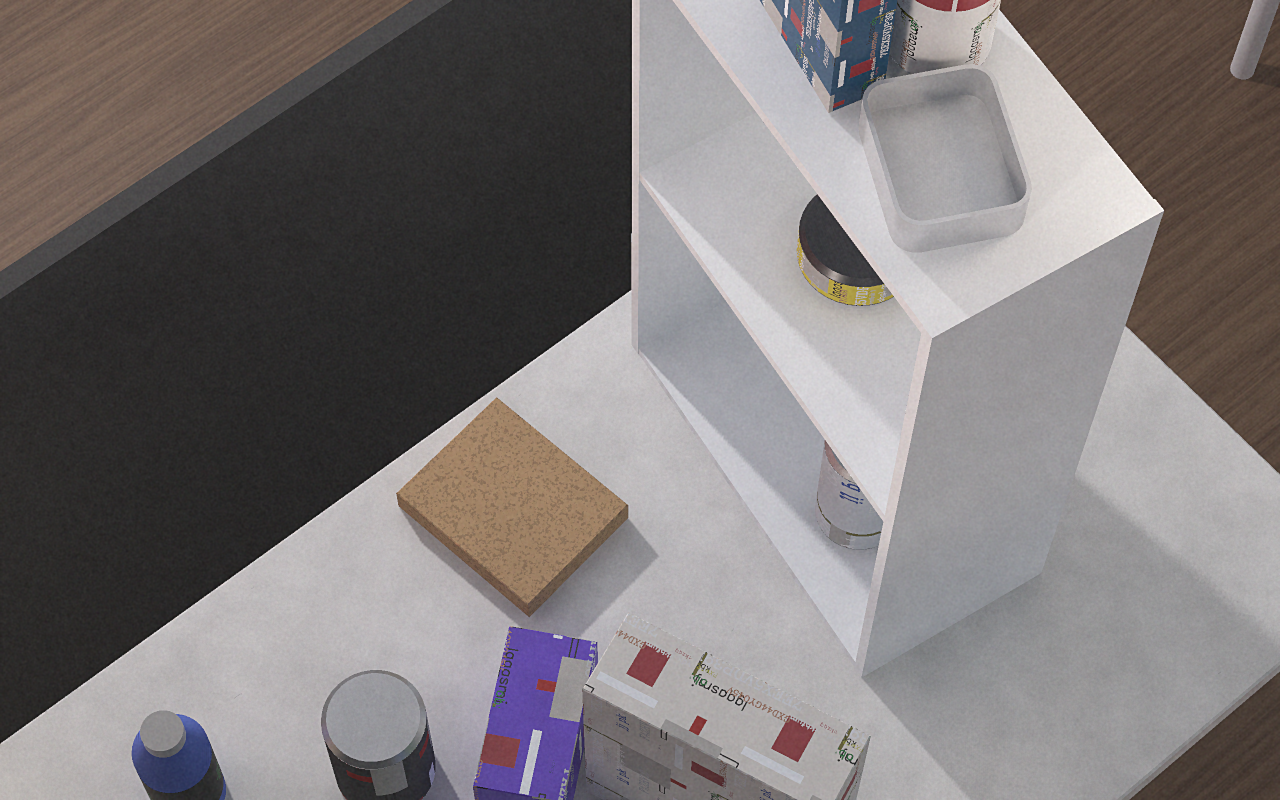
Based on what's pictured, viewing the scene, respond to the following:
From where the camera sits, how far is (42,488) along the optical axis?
2272 millimetres

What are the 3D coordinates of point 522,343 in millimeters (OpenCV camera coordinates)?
(-119, -57, 2717)

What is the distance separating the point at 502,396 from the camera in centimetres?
212.3

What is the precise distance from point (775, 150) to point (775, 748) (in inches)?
16.92

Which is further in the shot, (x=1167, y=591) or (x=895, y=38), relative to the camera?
(x=1167, y=591)

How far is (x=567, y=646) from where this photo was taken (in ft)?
6.379

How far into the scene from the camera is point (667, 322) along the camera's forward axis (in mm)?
2124

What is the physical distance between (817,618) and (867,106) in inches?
22.47

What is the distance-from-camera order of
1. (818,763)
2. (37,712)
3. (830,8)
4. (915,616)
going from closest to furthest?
(830,8), (818,763), (915,616), (37,712)

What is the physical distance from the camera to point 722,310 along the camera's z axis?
214.8 cm

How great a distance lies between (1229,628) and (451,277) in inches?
32.66

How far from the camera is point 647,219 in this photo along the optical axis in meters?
1.964

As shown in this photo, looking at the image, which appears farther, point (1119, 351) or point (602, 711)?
point (1119, 351)

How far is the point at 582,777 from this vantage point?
77.90 inches

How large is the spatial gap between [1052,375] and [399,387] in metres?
1.020

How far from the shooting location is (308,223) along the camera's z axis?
2.250 metres

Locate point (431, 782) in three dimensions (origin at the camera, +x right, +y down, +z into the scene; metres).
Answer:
(-0.153, 0.280, 1.967)
